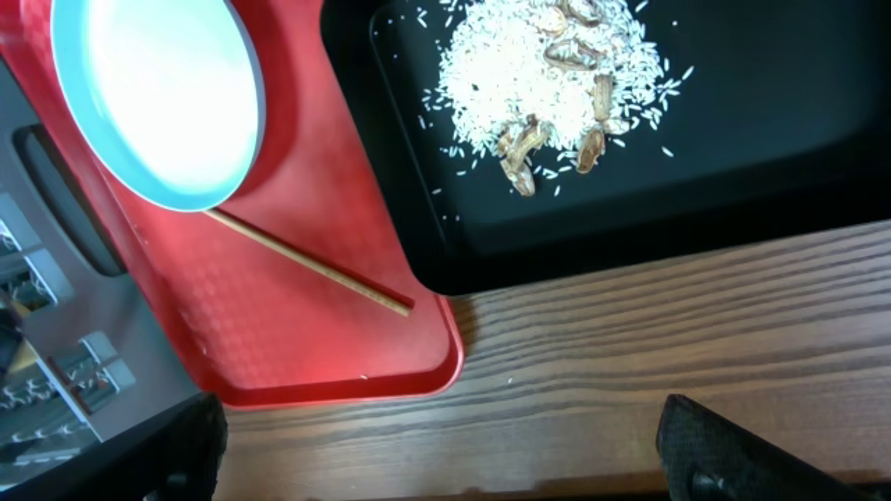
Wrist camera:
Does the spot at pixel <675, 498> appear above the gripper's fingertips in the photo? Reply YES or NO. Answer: NO
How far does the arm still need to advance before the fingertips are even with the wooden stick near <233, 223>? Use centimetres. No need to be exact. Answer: 27
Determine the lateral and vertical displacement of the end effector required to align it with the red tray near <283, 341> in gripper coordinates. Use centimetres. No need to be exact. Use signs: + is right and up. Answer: [-14, -17]
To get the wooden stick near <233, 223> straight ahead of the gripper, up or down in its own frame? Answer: down
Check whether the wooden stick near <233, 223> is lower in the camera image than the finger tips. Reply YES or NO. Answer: NO
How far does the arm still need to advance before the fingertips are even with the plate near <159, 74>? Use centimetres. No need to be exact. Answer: 28
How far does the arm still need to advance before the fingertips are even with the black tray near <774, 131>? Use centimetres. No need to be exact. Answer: 16
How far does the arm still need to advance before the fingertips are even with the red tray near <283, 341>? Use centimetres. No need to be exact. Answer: 26
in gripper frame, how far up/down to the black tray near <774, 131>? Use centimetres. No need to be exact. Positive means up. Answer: 3
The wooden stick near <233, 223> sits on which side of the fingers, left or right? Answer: left
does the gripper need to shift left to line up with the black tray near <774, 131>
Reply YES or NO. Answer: NO
